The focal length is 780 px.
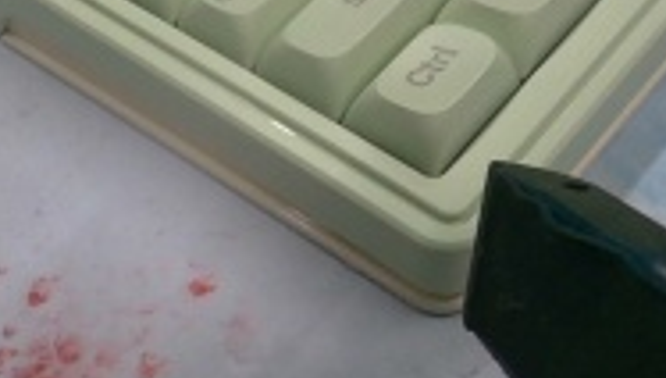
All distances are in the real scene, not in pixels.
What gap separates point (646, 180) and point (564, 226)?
0.199 feet

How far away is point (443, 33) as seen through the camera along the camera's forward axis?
0.130 meters

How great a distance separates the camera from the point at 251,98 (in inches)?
5.25

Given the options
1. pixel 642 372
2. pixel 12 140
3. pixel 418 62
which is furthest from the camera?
pixel 12 140

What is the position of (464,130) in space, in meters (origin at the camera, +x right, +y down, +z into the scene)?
(0.019, -0.009, 0.126)

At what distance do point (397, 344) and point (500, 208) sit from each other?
0.039m

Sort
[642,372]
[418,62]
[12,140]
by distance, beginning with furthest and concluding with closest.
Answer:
[12,140], [418,62], [642,372]

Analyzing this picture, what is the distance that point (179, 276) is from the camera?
14.1cm

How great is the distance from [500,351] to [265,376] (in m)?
0.043

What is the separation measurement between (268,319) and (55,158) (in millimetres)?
61

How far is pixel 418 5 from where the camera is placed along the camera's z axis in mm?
136

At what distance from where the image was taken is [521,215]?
0.099 metres

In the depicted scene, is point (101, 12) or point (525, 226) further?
point (101, 12)

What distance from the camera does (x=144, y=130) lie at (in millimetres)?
159

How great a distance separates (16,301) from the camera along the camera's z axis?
0.460 feet

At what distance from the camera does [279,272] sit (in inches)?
5.55

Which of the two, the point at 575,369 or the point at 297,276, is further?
the point at 297,276

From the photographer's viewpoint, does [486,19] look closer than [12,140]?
Yes

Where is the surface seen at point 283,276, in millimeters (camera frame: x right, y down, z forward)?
(-9, 16, 140)

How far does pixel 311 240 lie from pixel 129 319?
0.036 metres

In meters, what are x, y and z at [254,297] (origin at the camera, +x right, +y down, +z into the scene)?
(-0.014, 0.020, 0.138)

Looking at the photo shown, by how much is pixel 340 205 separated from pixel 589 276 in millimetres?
48

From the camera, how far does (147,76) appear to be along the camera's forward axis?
14.3 cm
